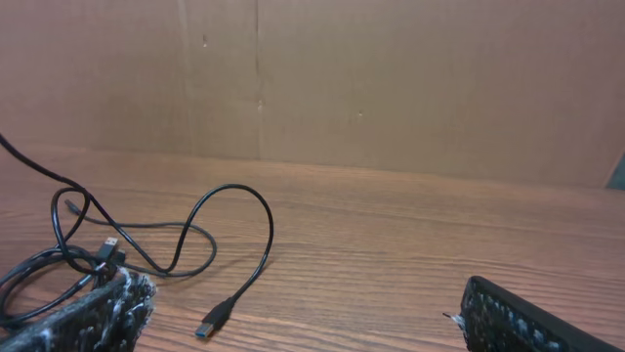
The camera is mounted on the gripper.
* **wrist image vertical delta from the gripper axis to the plug near (216, 316):** down 177mm
* **lateral correction for the plug near (216, 316):** left
* **end effector to the plug near (216, 316) axial:** 145mm
